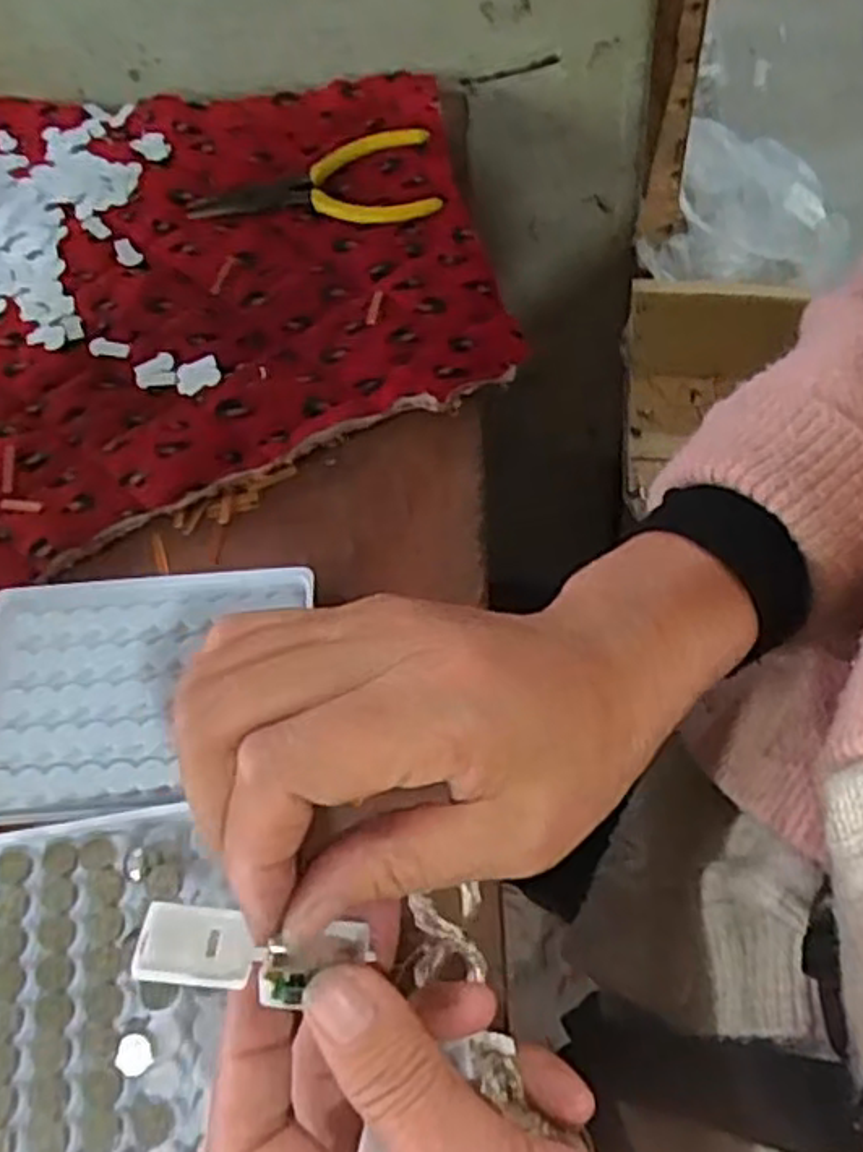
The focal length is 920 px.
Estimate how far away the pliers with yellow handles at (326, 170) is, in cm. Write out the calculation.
Edge pixels: (187, 210), (443, 200)
Physical size ≈ 12.6 cm
Size in pixels = sqrt((443 - 187)^2 + (210 - 200)^2) = 256 px
Depth = focal length * physical size / size in pixels = 920 * 12.6 / 256 = 45.3 cm
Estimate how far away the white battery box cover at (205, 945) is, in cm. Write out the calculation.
Edge pixels: (136, 940), (264, 953)
Physical size ≈ 3.1 cm
Size in pixels = sqrt((264 - 136)^2 + (953 - 940)^2) = 129 px
Depth = focal length * physical size / size in pixels = 920 * 3.1 / 129 = 22.1 cm
